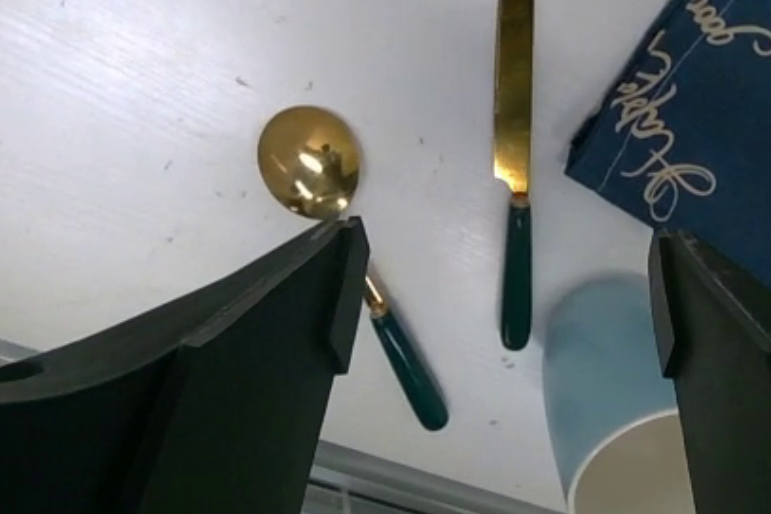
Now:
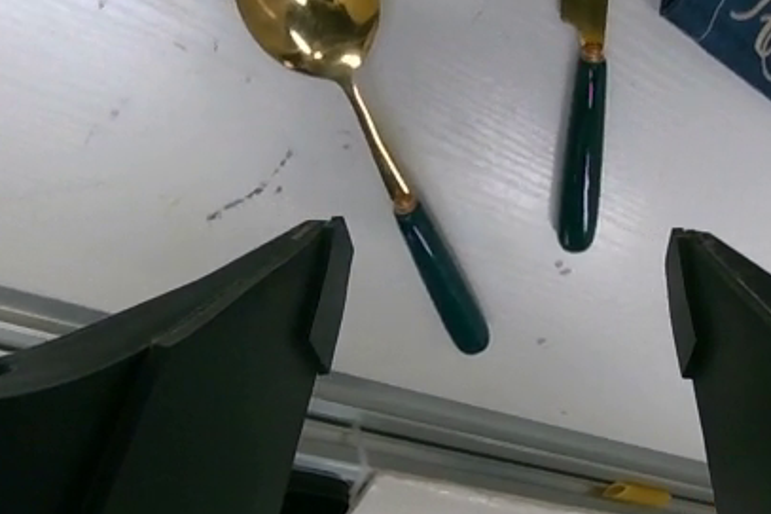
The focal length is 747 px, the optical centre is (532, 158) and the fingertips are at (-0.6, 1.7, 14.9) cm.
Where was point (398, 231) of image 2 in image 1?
[373, 332]
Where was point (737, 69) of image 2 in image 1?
[631, 211]
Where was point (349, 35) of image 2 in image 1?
[340, 186]
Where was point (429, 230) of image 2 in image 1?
[397, 331]
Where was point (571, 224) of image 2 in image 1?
[511, 329]
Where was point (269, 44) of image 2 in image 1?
[281, 193]
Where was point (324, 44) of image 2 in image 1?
[321, 192]
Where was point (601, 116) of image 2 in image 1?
[529, 247]
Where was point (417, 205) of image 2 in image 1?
[388, 312]
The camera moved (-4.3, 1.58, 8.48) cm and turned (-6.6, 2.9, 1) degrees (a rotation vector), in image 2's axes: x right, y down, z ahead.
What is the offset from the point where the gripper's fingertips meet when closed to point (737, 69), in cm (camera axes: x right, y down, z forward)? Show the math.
In image 1: (631, 211)
Lens distortion: small
With the camera's turn undone = (631, 211) rotated by (6.6, -2.9, -1) degrees = (593, 123)
Disparity in x = 593 - 737 = -144 px
Pixels from centre = 593 - 532 = 61 px
Depth = (focal length * move right - pixels from centre * move ahead) / disparity = (747 * (-4.3) - 61 * 8.48) / (-144) = (-3212.1 - 517.28) / (-144) = -3729.38 / (-144) = 25.9 cm
Right of the camera = (x - centre x) * depth / focal length = (737 - 532) * 25.9 / 747 = 7.1 cm
Down from the camera = (y - centre y) * depth / focal length = (69 - 158) * 25.9 / 747 = -3.1 cm
From the fingertips = (right, down, depth) - fingertips = (7.1, -3.1, 25.9) - (-0.6, 1.7, 14.9) = (7.7, -4.8, 11.0) cm
Would closing now pinch that exact spot? no
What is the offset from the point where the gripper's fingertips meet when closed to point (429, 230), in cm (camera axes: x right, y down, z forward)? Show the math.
In image 1: (397, 331)
Lens distortion: small
With the camera's turn undone = (397, 331) rotated by (6.6, -2.9, -1) degrees = (363, 246)
Disparity in x = 363 - 429 = -66 px
Pixels from centre = 363 - 532 = -169 px
Depth = (focal length * move right - pixels from centre * move ahead) / disparity = (747 * (-4.3) - (-169) * 8.48) / (-66) = (-3212.1 - (-1433.12)) / (-66) = -1778.98 / (-66) = 27.0 cm
Right of the camera = (x - centre x) * depth / focal length = (429 - 532) * 27.0 / 747 = -3.7 cm
Down from the camera = (y - centre y) * depth / focal length = (230 - 158) * 27.0 / 747 = 2.6 cm
From the fingertips = (right, down, depth) - fingertips = (-3.7, 2.6, 27.0) - (-0.6, 1.7, 14.9) = (-3.1, 0.9, 12.1) cm
Would closing now pinch that exact spot? no
